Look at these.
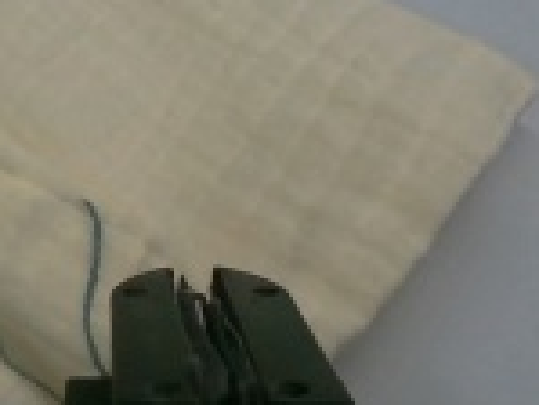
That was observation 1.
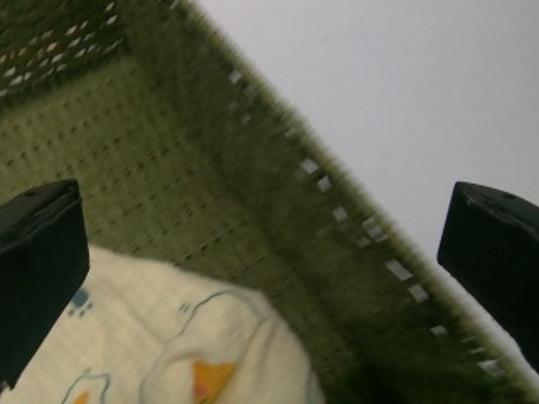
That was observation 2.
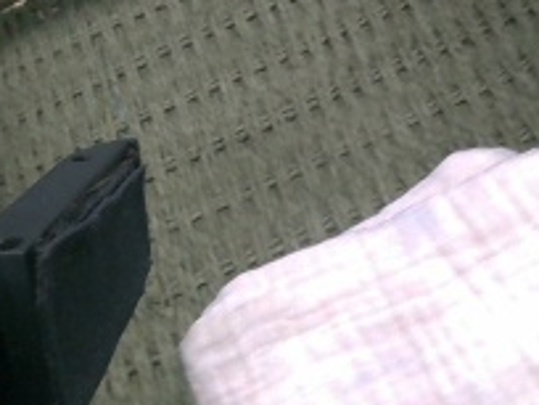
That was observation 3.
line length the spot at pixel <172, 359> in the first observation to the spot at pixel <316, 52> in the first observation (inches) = 4.6
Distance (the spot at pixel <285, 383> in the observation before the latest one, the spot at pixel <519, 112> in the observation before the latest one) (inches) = 11.0
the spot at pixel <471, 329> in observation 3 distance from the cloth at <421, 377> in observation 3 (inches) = 0.8
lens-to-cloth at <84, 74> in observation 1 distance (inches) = 7.2
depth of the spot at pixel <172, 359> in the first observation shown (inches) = 3.3
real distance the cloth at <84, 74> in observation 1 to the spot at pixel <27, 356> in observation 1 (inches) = 3.1
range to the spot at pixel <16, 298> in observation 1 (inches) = 5.3
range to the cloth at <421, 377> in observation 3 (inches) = 6.5
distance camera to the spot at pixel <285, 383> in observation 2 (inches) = 7.8
